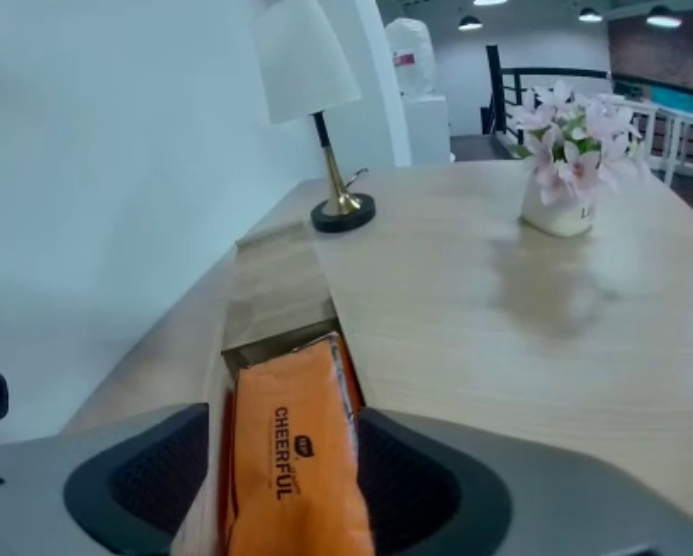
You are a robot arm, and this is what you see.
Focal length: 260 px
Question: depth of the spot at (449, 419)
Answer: 0.197 metres

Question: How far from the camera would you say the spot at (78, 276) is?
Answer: 0.244 metres

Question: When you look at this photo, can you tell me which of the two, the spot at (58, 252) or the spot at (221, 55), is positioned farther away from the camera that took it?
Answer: The spot at (221, 55)

